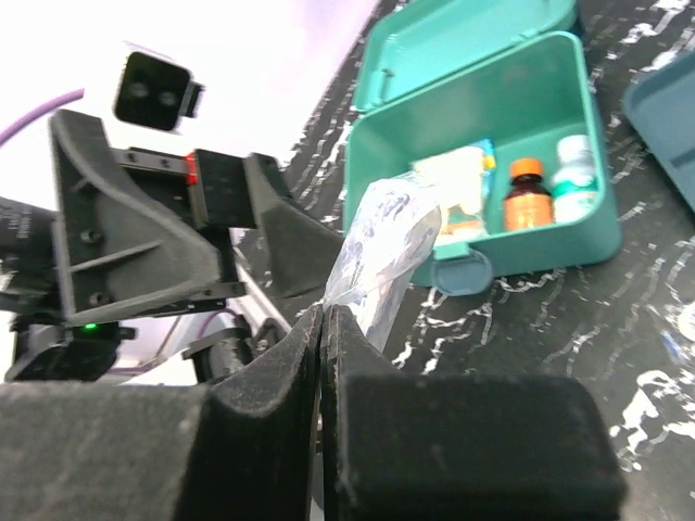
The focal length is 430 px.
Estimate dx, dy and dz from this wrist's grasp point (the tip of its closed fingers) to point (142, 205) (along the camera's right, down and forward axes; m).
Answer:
(-0.078, -0.042, 0.030)

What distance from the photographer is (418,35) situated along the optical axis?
491mm

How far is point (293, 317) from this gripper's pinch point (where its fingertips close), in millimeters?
459

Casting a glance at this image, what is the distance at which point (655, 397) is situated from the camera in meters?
0.326

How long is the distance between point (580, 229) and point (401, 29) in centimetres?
34.3

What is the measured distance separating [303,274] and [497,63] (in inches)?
9.62

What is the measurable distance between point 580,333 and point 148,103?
0.376 m

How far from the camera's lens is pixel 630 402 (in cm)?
33.5

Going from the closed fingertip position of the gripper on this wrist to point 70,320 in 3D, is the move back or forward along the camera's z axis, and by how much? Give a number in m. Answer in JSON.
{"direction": "forward", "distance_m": 0.034}

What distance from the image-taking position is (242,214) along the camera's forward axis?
27.5 centimetres

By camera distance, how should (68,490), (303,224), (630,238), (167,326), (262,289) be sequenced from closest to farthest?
(68,490), (303,224), (630,238), (262,289), (167,326)

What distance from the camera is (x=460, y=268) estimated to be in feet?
1.109

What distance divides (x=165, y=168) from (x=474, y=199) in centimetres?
28.9

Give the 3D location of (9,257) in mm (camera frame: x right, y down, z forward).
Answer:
(-189, -4, 235)

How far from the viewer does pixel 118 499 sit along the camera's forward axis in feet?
0.095

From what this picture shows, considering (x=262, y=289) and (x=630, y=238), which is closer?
(x=630, y=238)

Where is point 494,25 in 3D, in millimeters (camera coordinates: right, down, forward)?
(143, -233, 413)

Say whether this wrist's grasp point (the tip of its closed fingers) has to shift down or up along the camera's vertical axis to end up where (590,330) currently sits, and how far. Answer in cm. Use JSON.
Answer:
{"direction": "down", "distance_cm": 4.0}

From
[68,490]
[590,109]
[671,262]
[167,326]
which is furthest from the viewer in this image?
[167,326]

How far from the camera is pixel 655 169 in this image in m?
0.363

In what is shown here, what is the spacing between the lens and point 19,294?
0.859 ft

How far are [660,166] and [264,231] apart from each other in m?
0.339

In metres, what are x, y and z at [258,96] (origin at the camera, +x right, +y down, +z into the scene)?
(-0.137, -0.259, 0.655)

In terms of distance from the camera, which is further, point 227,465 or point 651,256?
point 651,256

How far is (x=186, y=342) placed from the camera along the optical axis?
0.758 metres

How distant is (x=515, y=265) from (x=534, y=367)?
0.314 ft
